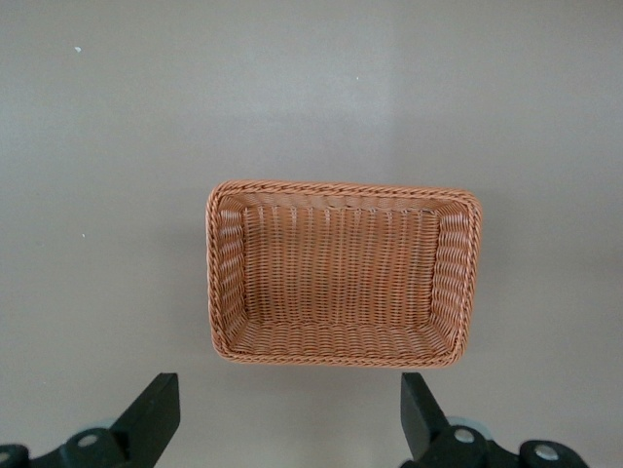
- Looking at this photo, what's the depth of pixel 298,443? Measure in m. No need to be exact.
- 0.60 m
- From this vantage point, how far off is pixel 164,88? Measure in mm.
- 487 mm
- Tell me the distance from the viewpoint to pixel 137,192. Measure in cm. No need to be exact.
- 51 cm
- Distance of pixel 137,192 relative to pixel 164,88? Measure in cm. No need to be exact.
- 14 cm
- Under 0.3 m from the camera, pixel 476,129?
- Nope
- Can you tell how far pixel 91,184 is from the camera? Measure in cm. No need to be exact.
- 51 cm
